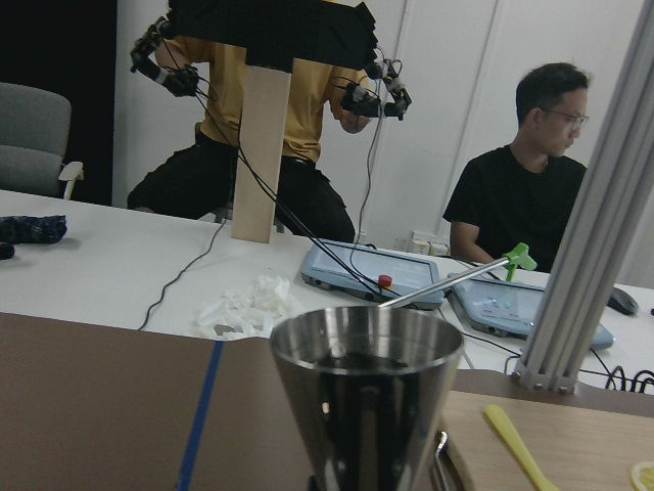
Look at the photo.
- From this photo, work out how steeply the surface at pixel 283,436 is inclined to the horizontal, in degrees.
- 0 degrees
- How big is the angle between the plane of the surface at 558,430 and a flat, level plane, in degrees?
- 8 degrees
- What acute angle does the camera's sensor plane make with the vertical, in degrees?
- 17 degrees
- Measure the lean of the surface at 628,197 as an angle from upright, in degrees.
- 5 degrees
